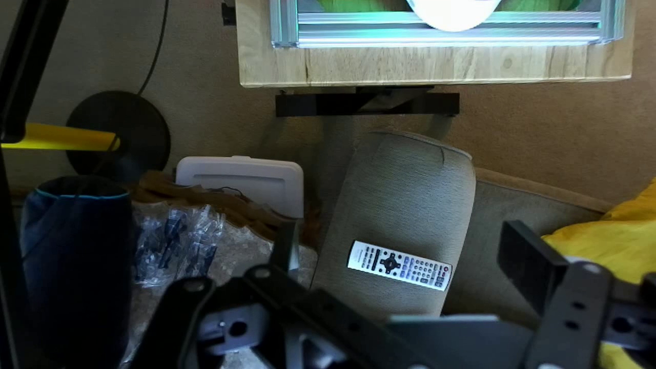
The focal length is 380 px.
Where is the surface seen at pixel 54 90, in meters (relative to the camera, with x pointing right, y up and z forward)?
(-1.013, 0.352, 1.383)

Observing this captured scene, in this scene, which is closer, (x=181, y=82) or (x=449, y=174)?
(x=449, y=174)

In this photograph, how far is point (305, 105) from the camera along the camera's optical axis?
1.293m

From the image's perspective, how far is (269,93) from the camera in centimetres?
140.0

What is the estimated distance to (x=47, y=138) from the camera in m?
1.041

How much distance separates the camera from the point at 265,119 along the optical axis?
1.410m

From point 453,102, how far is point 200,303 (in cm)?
137.9

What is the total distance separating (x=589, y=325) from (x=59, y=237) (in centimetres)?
78.5

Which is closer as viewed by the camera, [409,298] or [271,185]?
[409,298]

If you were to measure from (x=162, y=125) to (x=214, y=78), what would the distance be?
10.32 inches

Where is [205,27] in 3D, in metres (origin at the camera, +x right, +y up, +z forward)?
(-0.456, 0.580, 1.374)

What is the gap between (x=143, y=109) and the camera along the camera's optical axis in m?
1.388

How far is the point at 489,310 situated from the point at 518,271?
98.0 centimetres

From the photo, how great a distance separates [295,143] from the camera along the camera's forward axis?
1.417m

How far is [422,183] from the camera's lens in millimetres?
698

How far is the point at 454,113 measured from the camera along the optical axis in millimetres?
1353

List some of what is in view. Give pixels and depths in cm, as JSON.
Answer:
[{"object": "white bin lid", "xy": [246, 180], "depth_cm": 128.4}, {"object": "small side table", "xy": [241, 251], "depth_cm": 85.4}, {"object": "dark bolster", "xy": [77, 267], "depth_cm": 67.4}, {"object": "yellow stand", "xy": [62, 138], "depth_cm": 110.2}]

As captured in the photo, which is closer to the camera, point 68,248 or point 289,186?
point 68,248
